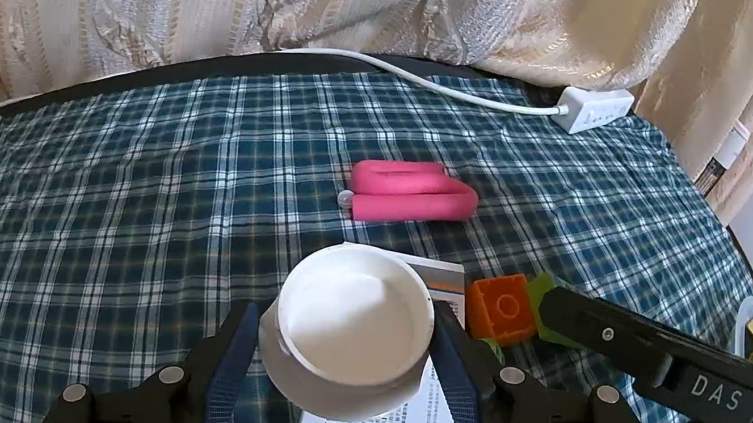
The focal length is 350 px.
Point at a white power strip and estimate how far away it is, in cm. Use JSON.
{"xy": [589, 108], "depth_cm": 28.6}
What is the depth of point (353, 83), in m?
0.310
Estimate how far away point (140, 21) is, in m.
0.265
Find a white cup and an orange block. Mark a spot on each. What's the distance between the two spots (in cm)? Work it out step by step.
White cup: pixel (353, 307), depth ≈ 10.9 cm
Orange block: pixel (497, 305), depth ≈ 15.1 cm
Gap in the image plane ≈ 7.3 cm
Depth gap = 15.1 - 10.9 = 4.2 cm
Straight-line distance = √(gap in the image plane² + depth gap²) = √(7.3² + 4.2²) = 8.4 cm
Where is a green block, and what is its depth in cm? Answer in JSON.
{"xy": [545, 282], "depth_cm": 14.4}
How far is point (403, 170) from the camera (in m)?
0.212
